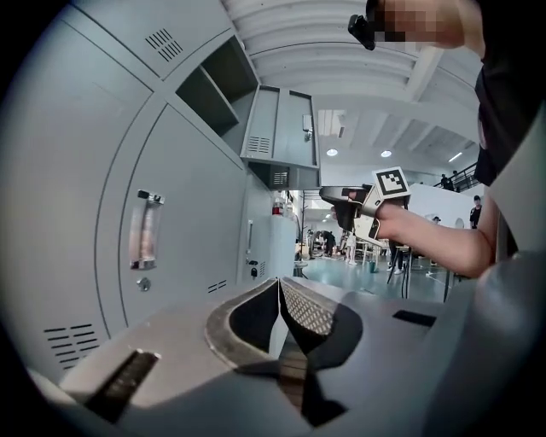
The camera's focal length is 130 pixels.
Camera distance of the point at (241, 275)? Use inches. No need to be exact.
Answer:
15
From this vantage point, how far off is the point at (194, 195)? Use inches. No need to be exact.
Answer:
9
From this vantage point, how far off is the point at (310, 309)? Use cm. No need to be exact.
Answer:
7
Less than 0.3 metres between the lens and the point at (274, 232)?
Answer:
no
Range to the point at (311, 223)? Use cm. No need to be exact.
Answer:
438
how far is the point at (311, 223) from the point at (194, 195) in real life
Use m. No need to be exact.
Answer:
4.41
